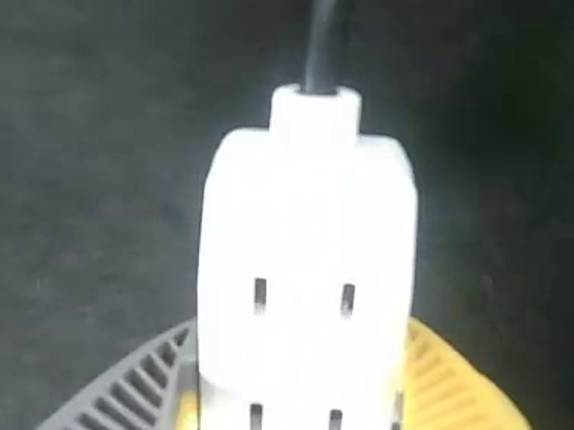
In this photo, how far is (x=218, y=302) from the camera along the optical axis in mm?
112

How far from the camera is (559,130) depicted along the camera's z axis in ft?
0.49

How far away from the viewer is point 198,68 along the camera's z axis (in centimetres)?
14.8

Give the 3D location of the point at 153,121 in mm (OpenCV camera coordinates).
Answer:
(-29, -20, 152)

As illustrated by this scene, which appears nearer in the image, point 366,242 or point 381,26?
point 366,242

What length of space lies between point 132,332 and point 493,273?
3.36 inches

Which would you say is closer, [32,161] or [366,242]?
[366,242]

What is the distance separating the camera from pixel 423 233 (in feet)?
0.51

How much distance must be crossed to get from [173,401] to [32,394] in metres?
0.08

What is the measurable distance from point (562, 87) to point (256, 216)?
3.02 inches

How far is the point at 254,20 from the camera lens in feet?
0.48

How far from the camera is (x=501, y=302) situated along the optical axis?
0.16 m

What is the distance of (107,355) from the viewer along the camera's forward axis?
168 millimetres

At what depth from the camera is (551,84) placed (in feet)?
0.48

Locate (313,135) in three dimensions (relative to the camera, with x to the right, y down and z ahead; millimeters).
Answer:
(4, -13, 112)

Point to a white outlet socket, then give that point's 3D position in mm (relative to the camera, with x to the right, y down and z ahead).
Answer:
[306,259], at (3, 7, 110)

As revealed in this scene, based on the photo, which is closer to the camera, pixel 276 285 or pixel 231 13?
pixel 276 285
